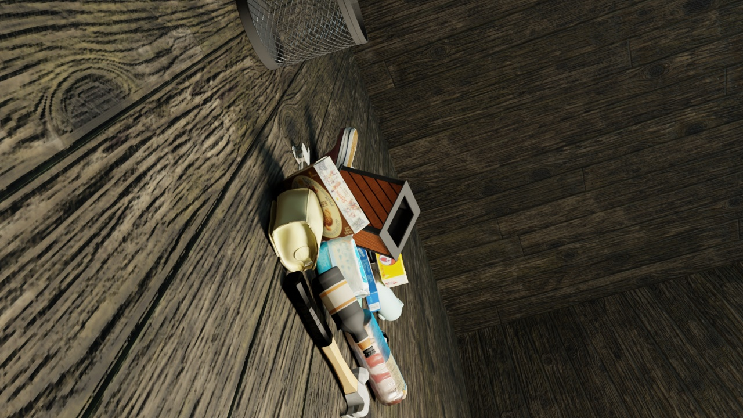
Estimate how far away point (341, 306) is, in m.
0.995
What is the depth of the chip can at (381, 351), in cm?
118.3
